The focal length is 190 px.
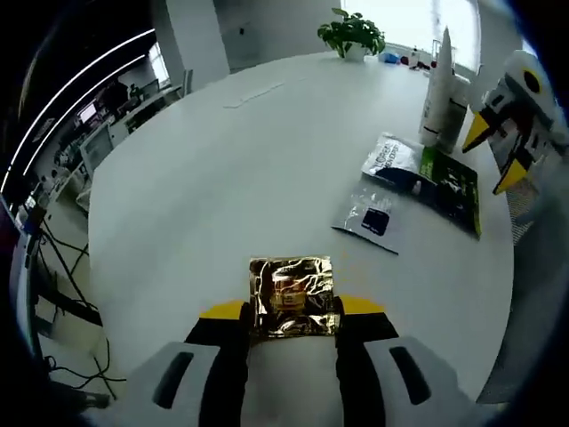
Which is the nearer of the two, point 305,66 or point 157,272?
point 157,272

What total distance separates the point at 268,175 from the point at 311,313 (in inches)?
5.95

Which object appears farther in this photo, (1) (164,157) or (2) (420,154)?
(1) (164,157)

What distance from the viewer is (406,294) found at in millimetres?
112

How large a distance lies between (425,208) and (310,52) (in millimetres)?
2944

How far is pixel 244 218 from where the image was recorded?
7.02 inches

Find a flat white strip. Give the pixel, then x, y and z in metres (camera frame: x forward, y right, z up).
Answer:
(252,94), at (0.439, -0.101, 0.327)

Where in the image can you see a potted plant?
(351, 34)

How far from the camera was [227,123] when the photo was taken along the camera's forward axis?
332mm

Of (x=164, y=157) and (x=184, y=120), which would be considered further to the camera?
(x=184, y=120)

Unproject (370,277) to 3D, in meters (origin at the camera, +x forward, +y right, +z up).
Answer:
(0.127, 0.061, -0.049)

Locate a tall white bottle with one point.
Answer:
[440,89]

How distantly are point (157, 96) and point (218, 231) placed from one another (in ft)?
8.91

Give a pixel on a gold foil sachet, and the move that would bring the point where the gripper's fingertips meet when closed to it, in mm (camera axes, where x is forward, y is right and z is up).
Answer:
[292,295], offset (-1, 5, -7)

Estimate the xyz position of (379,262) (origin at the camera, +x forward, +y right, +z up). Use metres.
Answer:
(0.133, 0.071, -0.039)

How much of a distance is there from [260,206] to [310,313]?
111 millimetres

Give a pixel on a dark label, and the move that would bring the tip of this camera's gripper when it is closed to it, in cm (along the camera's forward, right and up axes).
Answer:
(372, 219), offset (3.2, 7.7, 4.5)

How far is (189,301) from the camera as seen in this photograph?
13.4 centimetres

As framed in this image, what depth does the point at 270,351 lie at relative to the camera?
105 mm

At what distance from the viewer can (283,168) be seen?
214 mm

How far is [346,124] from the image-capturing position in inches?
10.29

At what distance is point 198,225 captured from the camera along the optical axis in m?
0.18

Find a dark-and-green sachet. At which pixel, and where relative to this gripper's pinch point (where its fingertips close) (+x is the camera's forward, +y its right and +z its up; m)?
(440, 182), offset (0.038, 0.177, 0.086)
